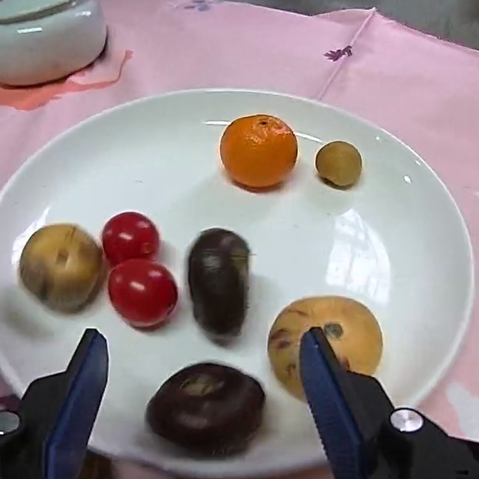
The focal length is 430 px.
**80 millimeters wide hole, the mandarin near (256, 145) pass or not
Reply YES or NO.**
YES

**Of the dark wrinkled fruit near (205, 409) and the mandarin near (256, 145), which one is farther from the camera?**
The mandarin

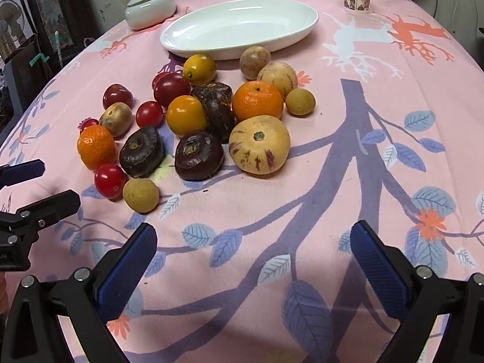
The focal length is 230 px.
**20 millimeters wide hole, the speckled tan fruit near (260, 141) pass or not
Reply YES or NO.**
NO

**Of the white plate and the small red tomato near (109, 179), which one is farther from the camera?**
The white plate

